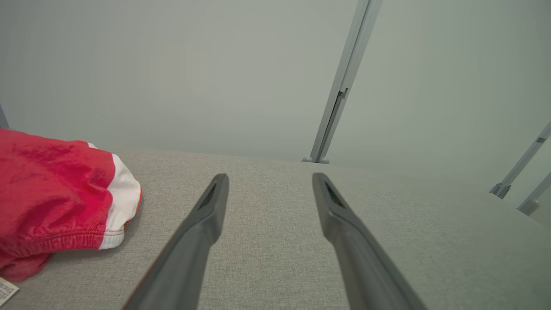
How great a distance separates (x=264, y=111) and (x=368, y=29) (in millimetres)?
391

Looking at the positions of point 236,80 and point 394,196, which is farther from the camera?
point 236,80

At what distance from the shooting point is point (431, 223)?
1.187ft

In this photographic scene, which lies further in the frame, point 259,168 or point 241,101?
point 241,101

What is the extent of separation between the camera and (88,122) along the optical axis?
61.0 cm

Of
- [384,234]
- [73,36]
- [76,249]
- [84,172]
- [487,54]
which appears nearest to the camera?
[76,249]

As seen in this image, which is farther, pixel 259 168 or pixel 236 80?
pixel 236 80

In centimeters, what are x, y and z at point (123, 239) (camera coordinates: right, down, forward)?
(-16.6, 8.0, 22.1)

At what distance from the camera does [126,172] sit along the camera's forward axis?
0.255 meters

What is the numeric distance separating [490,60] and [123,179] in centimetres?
110.5

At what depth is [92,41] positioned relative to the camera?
0.511m

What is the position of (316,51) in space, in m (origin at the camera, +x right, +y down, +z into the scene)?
(0.116, -0.335, 0.612)

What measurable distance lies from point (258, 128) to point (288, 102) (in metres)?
0.131

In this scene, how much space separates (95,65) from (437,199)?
0.912 metres

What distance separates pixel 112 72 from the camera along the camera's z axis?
556 millimetres

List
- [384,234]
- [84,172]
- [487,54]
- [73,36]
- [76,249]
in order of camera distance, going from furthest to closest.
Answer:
[487,54], [73,36], [384,234], [84,172], [76,249]

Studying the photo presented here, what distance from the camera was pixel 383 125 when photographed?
2.557 feet

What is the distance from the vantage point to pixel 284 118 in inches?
27.70

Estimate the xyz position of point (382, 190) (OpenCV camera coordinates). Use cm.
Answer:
(21.5, 5.2, 42.7)

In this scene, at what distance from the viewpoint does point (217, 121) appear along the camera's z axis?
67.4 centimetres

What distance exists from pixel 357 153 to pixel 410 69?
33.1 cm

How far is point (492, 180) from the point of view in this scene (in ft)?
3.291

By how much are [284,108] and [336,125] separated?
0.684 feet
